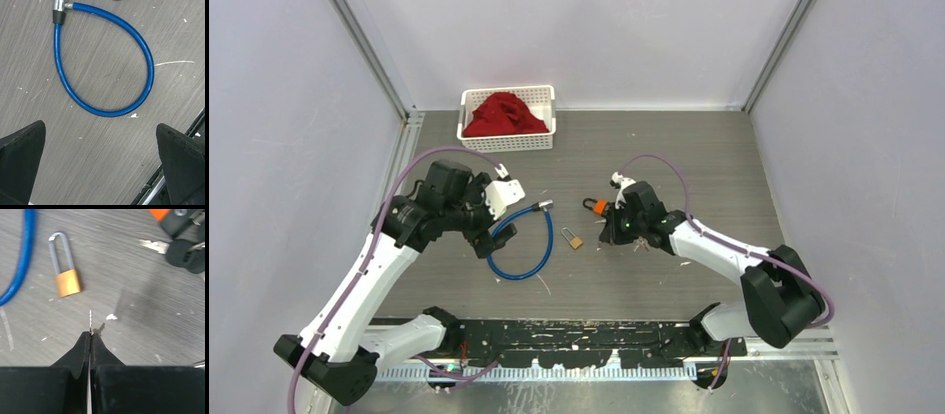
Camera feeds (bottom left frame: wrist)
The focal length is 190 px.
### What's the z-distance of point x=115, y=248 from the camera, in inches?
7.4in.

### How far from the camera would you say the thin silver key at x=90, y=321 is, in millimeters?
216mm.

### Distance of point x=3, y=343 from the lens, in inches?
11.4in.

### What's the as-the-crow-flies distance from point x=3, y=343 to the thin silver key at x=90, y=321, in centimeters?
16.7cm.

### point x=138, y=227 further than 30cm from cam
No.

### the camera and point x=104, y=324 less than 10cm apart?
No.

